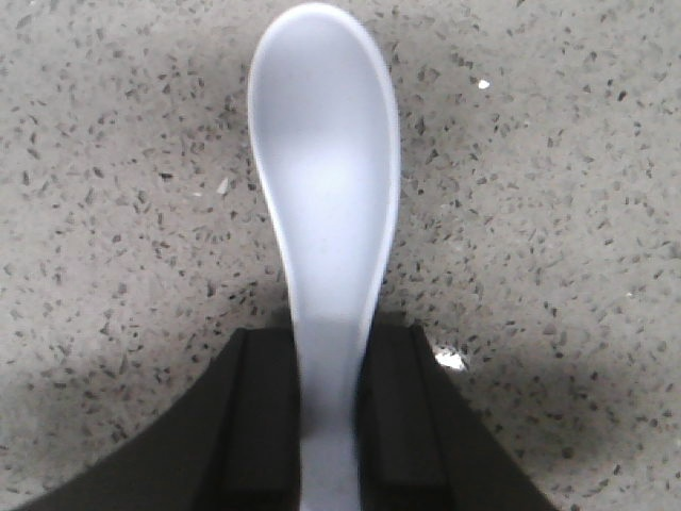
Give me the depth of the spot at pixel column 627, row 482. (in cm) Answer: approximately 13 cm
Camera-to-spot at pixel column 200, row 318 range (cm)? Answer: approximately 13 cm
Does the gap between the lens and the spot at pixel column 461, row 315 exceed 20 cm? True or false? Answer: false
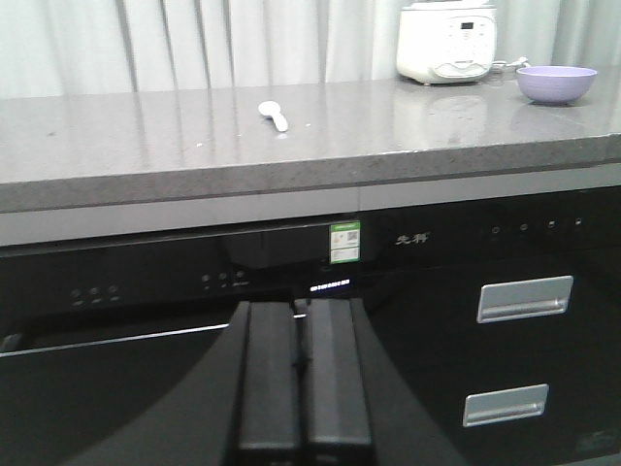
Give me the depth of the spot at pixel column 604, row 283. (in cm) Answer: approximately 83 cm
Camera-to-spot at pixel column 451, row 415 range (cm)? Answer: approximately 90 cm
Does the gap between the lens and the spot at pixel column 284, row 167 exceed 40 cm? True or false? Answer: true
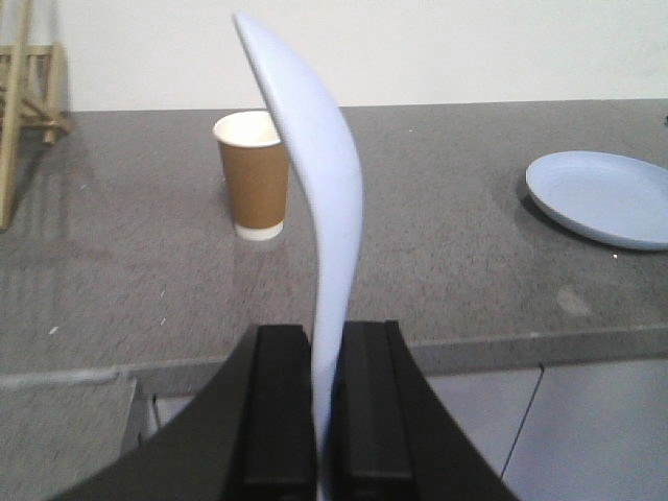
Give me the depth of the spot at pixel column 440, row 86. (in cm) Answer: approximately 96 cm
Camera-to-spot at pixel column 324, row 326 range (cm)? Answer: approximately 10 cm
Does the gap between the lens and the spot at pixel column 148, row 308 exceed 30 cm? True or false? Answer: true
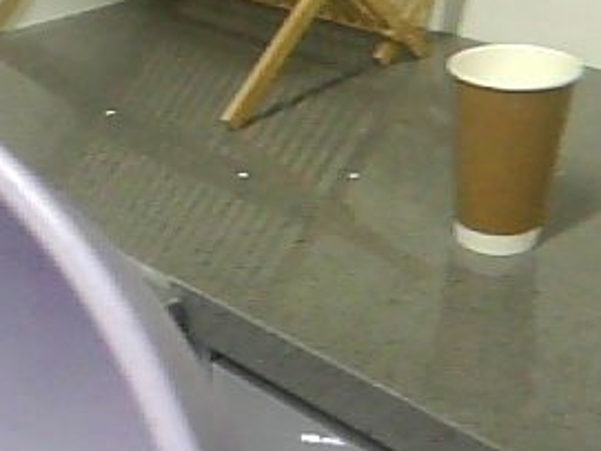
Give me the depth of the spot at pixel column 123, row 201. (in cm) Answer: approximately 90 cm
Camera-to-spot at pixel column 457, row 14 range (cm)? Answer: approximately 128 cm
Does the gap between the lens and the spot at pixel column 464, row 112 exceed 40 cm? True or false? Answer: true
